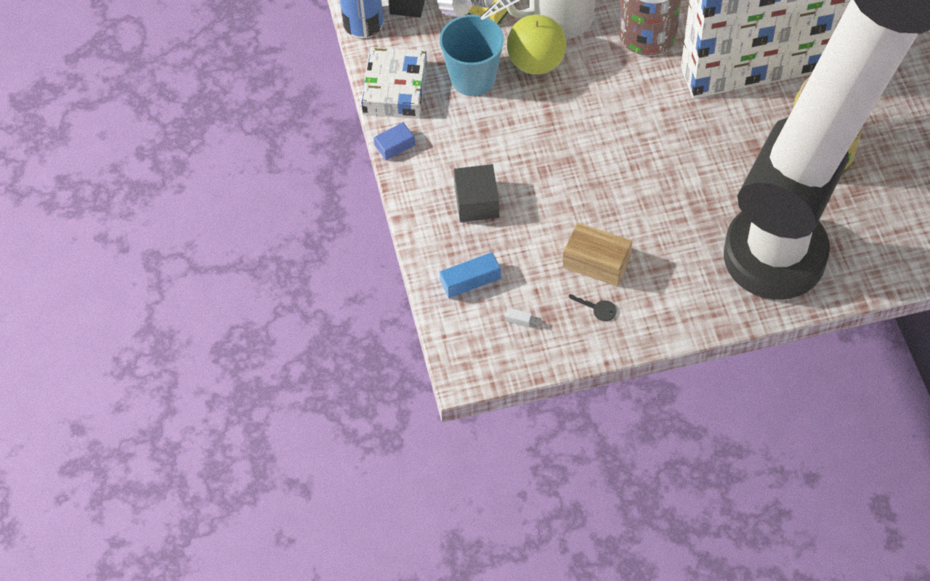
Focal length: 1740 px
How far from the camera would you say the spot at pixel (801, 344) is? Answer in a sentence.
Its depth is about 9.6 feet.
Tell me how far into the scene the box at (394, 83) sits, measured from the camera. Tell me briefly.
About 7.1 feet.
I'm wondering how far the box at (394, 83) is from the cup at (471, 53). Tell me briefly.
roughly 0.4 feet
